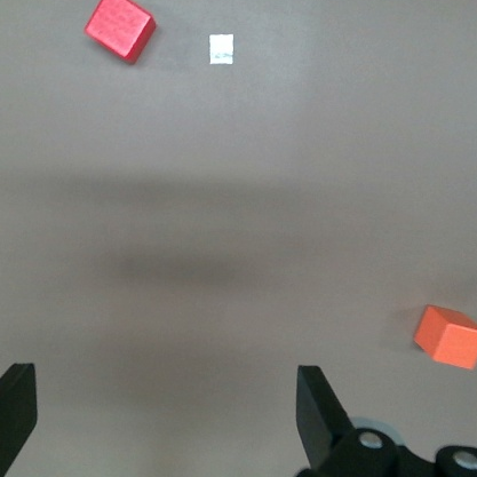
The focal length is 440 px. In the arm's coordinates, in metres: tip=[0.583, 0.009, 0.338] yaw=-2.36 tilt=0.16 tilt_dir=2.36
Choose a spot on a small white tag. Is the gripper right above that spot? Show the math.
Small white tag: pixel (221, 48)
Going straight down, the gripper lands at: (185, 185)
Offset right in the picture ≈ 0.043 m
Offset up in the picture ≈ 0.147 m
Picture right, in the arm's axes = (cos(yaw), sin(yaw)) = (cos(-2.36), sin(-2.36)) = (-0.710, -0.704)
Picture up, in the arm's axes = (-sin(yaw), cos(yaw)) = (0.704, -0.710)
Move = offset right * picture right + offset up * picture up = 0.043 * (-0.710, -0.704) + 0.147 * (0.704, -0.710) = (0.073, -0.135) m
New position = tip + move = (0.583, 0.009) + (0.073, -0.135) = (0.656, -0.126) m
Length of the move = sqrt(0.073^2 + (-0.135)^2) = 0.153 m
Lined up (within 0.02 m)? 0.153 >= 0.02, so no
